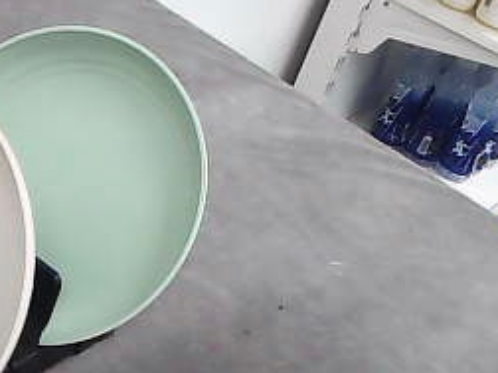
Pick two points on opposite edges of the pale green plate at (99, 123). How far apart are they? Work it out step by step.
True span ~ 18.8 cm
Opposite edges: (57, 27), (144, 306)
Span in the image = sqrt((144 - 57)**2 + (306 - 27)**2) = 292 px
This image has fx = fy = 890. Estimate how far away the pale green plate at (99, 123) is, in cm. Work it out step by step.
Depth = focal length * true span / span in the image = 890 * 18.8 / 292 = 57.3 cm
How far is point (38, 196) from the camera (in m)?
0.58
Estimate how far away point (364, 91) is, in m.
1.88
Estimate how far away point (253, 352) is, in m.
0.66
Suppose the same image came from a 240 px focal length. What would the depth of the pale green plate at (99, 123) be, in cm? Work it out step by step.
Depth = focal length * true span / span in the image = 240 * 18.8 / 292 = 15.5 cm
